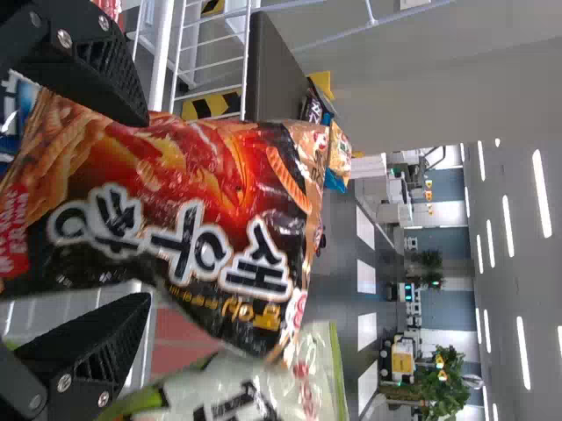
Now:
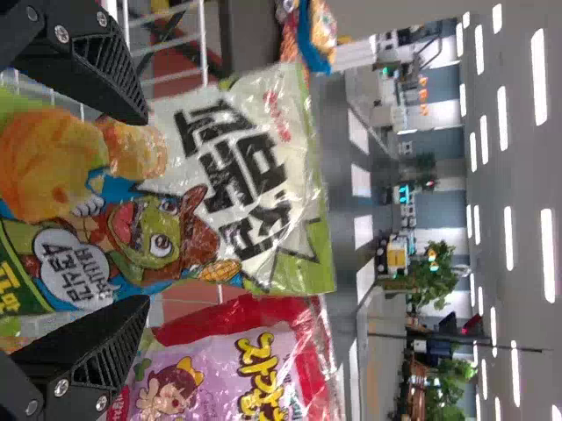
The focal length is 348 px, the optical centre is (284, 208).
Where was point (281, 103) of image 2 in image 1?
[314, 381]
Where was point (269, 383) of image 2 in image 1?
out of view
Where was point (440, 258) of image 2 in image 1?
[449, 365]
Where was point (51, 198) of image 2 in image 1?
out of view
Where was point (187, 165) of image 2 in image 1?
out of view
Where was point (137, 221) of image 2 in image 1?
out of view
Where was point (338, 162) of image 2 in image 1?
[343, 257]
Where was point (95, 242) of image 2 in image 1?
out of view
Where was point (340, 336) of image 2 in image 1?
out of view
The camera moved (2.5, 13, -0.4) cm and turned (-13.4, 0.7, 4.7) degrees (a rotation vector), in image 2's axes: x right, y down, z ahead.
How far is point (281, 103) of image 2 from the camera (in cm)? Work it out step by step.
In image 1: (314, 381)
Lens distortion: small
With the camera's turn undone = (314, 381) rotated by (13.4, -0.7, -4.7) degrees = (317, 286)
Shift in y = 286 - 103 = 183 px
Pixels from centre = 286 - 208 = 78 px
Depth = (focal length * move down - pixels from centre * move ahead) / shift = (348 * 13 - 78 * (-0.4)) / 183 = (4524 - (-31.2)) / 183 = 4555.2 / 183 = 24.9 cm
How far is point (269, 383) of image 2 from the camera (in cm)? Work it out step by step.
In image 1: out of view, so can't triangulate
Depth ~ 21.8 cm
